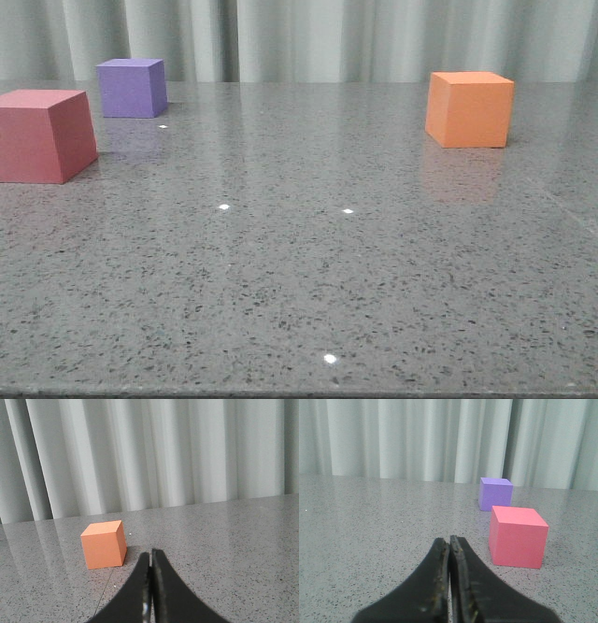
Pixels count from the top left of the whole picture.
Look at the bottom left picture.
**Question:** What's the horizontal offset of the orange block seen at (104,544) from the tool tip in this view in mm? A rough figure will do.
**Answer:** Close to 77mm left.

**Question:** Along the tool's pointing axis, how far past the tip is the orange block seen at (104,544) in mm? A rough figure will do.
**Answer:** About 237mm along the axis.

